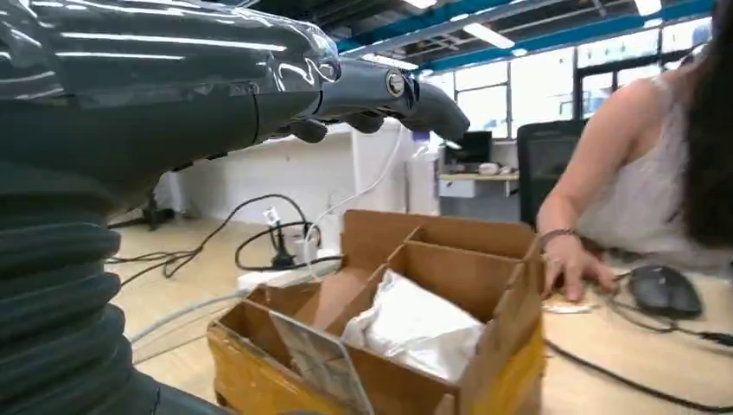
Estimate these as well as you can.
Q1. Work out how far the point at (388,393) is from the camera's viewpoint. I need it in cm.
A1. Depth: 17.6 cm.

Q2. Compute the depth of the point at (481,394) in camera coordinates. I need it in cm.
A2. Estimated at 16.7 cm.

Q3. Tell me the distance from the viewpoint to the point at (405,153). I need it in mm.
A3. The camera is 589 mm from the point at (405,153).

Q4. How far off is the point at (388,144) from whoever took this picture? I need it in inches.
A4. Close to 22.4 in.

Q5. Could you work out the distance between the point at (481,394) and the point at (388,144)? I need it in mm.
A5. Approximately 442 mm.

